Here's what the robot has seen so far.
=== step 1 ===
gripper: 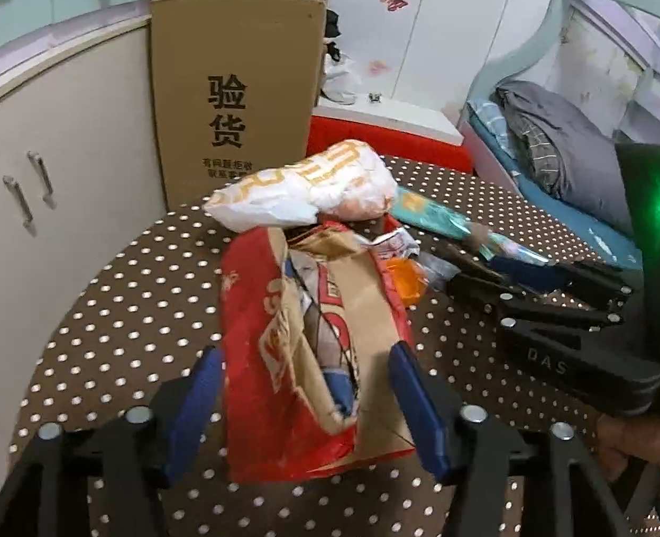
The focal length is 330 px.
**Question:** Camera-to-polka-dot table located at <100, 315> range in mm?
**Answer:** 143 millimeters

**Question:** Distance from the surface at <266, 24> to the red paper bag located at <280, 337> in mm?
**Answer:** 776 millimeters

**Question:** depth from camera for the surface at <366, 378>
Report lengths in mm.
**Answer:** 117 millimeters

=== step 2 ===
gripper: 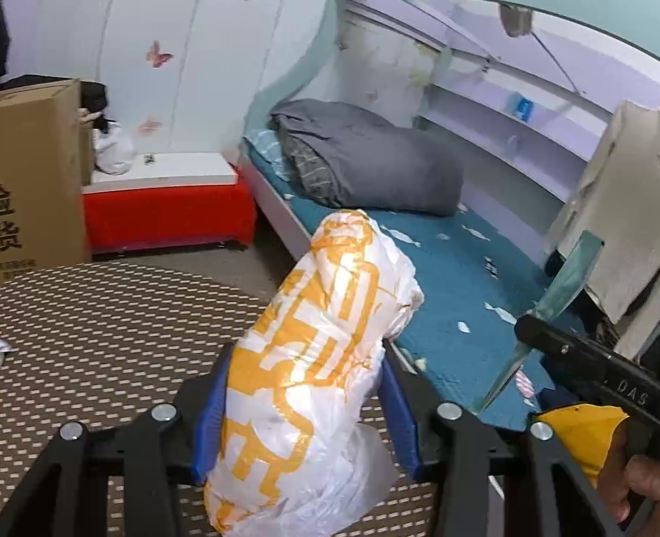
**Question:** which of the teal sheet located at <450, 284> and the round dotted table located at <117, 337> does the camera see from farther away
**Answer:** the teal sheet

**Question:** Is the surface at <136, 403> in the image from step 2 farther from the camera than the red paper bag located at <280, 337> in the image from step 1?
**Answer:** yes

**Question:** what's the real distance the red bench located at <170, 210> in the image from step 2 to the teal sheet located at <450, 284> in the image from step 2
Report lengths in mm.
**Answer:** 1136 millimeters

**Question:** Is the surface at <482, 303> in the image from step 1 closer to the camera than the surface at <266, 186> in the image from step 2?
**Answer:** yes

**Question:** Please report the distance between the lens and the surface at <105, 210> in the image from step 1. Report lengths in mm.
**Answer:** 633 millimeters

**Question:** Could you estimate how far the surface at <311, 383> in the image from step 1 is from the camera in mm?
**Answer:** 104 millimeters

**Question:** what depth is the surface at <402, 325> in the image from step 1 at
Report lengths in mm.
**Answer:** 129 millimeters

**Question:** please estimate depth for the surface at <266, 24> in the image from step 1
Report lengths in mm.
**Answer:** 595 millimeters

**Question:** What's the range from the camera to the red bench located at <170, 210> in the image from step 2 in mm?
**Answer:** 1232 millimeters

